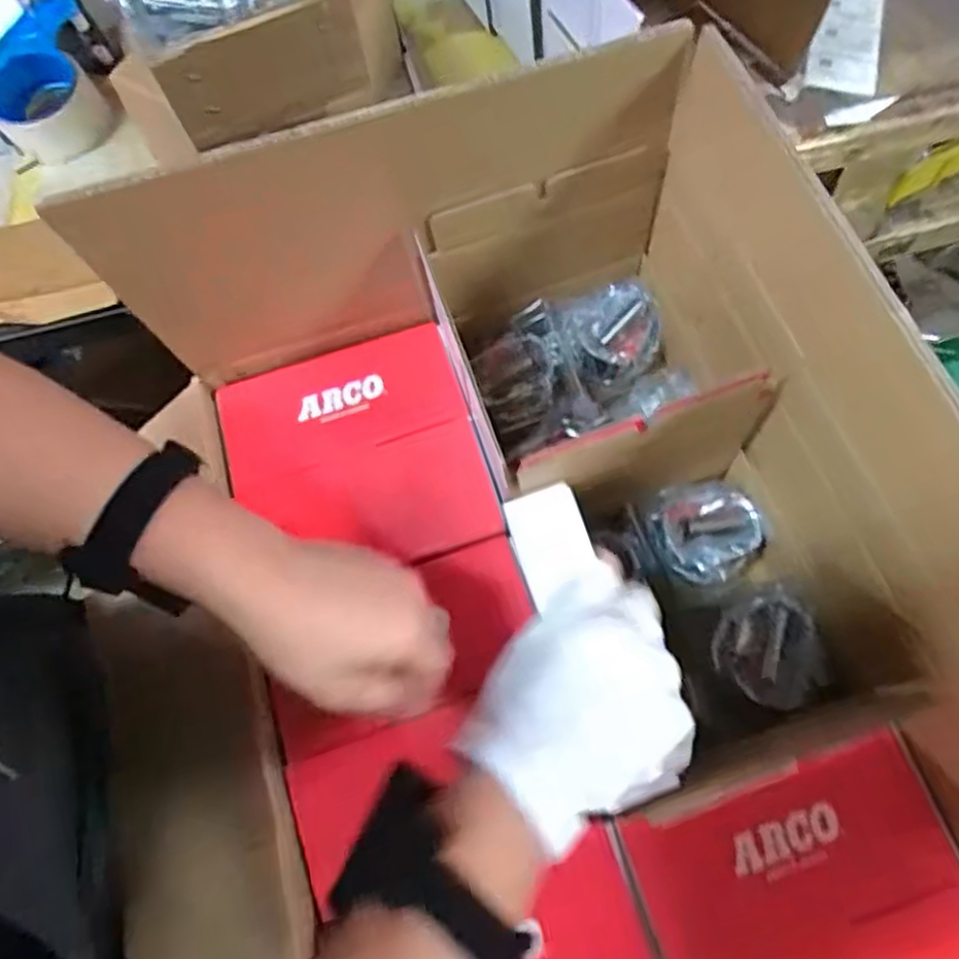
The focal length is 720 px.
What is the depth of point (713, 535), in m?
0.513
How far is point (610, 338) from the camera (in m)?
0.585
